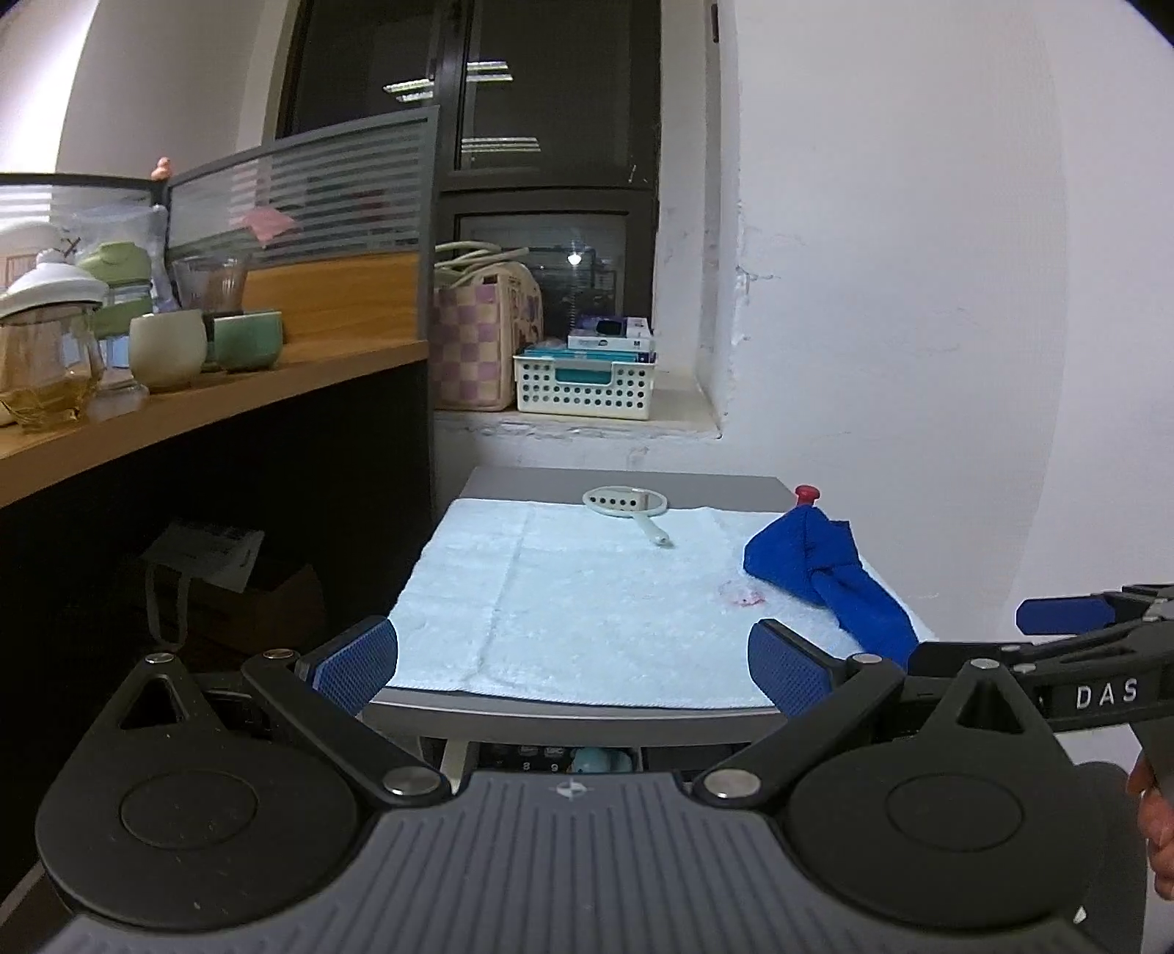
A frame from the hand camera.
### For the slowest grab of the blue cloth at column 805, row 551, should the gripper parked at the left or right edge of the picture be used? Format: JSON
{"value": "left"}

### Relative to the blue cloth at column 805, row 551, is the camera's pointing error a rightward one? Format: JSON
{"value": "no"}

